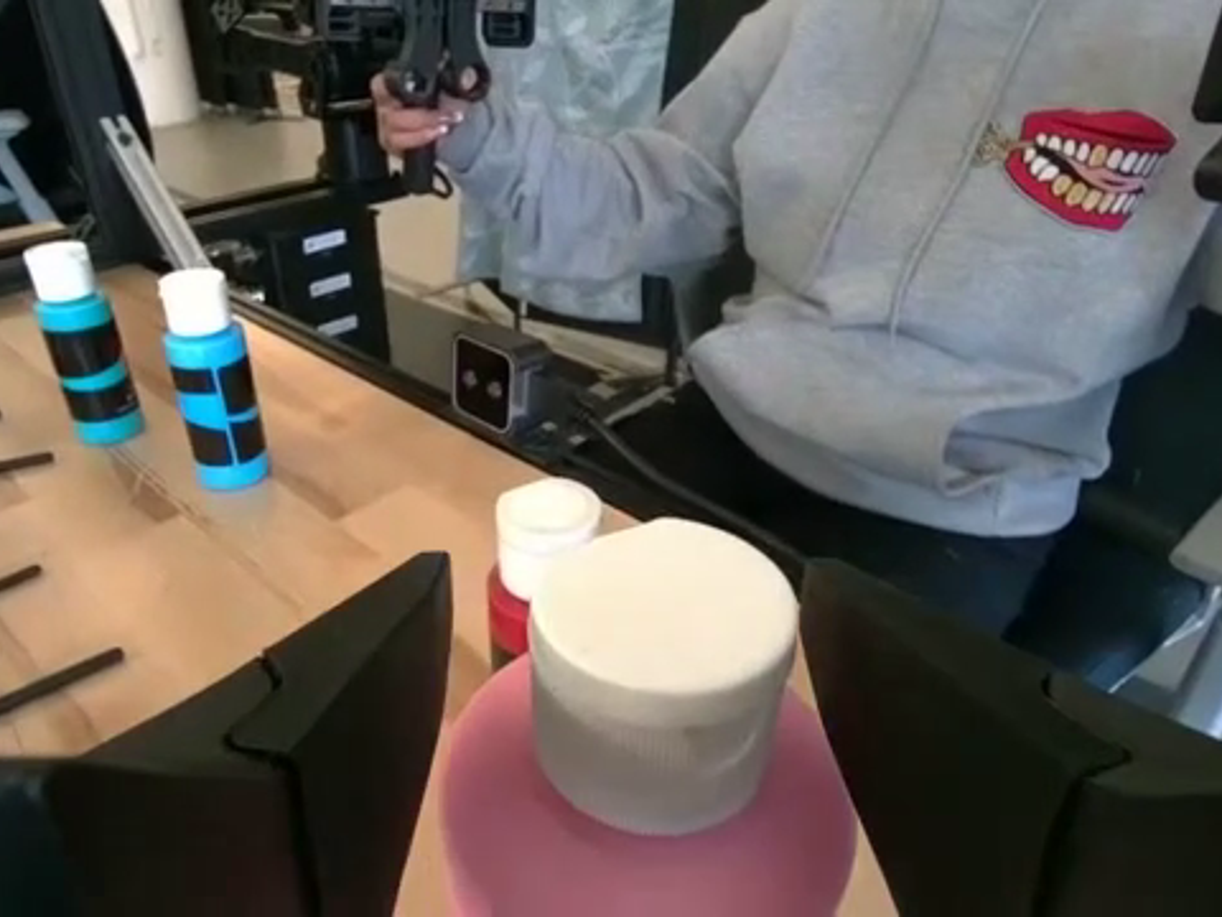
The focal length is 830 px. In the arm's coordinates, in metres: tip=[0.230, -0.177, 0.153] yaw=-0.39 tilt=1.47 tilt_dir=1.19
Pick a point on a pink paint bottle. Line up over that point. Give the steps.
Pink paint bottle: pixel (658, 739)
Where the gripper would land: (633, 609)
Gap right in the picture ≈ 0.001 m
Gap up in the picture ≈ -0.026 m
Picture right, in the arm's axes = (cos(yaw), sin(yaw)) = (cos(-0.39), sin(-0.39)) = (0.925, -0.380)
Picture up, in the arm's axes = (-sin(yaw), cos(yaw)) = (0.380, 0.925)
Move = gap right × picture right + gap up × picture up = 0.001 × (0.925, -0.380) + (-0.026) × (0.380, 0.925) = (-0.009, -0.024) m
Target = tip + move = (0.230, -0.177) + (-0.009, -0.024) = (0.221, -0.201) m
Length of the move = √((-0.009)² + (-0.024)²) = 0.026 m
Lined up to begin with (within 0.02 m)? 0.026 ≥ 0.02, so no
